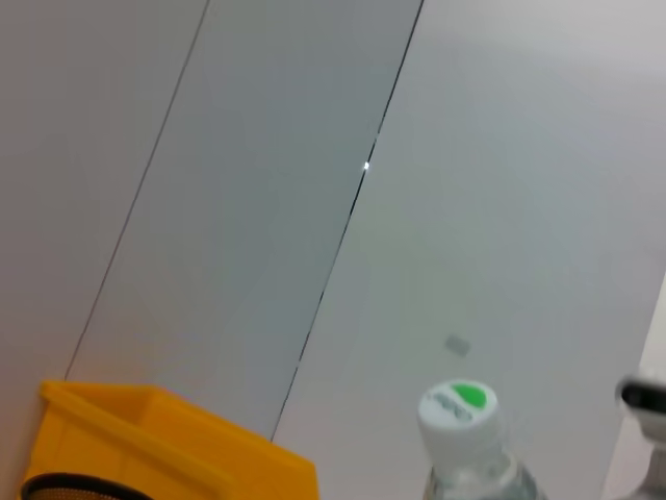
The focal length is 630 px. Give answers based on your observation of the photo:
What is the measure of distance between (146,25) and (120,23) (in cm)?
2.7

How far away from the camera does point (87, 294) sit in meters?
0.507

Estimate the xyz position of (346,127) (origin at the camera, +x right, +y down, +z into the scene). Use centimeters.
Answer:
(2.6, -16.2, 82.3)

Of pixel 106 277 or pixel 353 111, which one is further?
pixel 353 111

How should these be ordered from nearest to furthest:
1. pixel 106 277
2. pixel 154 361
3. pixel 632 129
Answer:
1. pixel 106 277
2. pixel 154 361
3. pixel 632 129

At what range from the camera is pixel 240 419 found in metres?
0.787

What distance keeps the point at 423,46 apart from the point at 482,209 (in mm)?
263

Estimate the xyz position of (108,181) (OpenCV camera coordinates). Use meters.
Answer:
(-0.168, -0.055, 0.494)

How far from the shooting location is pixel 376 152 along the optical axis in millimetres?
908

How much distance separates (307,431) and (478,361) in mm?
245

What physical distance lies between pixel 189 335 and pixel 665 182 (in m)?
0.585

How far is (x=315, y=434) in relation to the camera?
0.846 metres

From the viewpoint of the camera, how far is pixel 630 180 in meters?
0.784

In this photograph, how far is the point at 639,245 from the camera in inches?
30.07

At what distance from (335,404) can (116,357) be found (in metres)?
0.367

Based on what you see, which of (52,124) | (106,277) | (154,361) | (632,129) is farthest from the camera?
(632,129)

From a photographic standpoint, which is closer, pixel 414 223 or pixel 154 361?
pixel 154 361

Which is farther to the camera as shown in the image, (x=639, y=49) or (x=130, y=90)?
(x=639, y=49)

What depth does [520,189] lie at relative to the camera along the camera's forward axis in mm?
826

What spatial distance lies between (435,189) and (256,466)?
0.471m

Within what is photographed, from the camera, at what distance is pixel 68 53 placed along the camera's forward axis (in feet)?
1.414

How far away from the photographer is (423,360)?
2.687 ft

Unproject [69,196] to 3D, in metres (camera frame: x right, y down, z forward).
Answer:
(-0.187, -0.041, 0.464)
